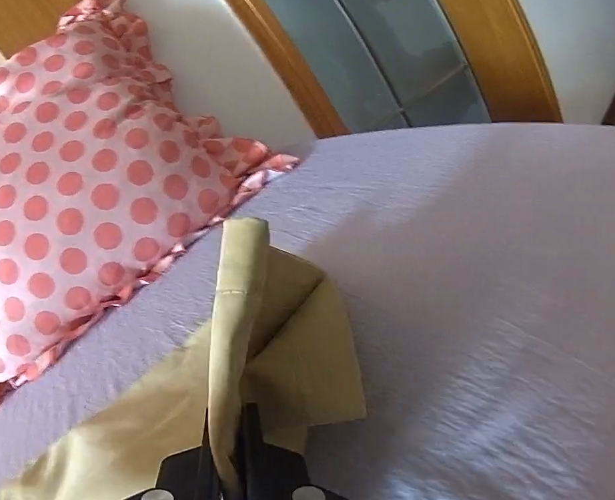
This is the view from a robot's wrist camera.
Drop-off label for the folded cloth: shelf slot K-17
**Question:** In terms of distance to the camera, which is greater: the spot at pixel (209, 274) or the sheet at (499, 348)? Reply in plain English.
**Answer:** My answer is the spot at pixel (209, 274).

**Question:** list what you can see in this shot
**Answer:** A polka-dot pillow with a ruffled edge, a tan cloth in black gripper jaws, a pale purple sheet, and wood-framed panels behind.

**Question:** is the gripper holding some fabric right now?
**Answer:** Yes, it's gripping a piece of fabric.

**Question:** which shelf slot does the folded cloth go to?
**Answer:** The folded cloth goes to shelf slot K-17.

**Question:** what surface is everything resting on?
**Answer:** A bed with a lavender-grey sheet.

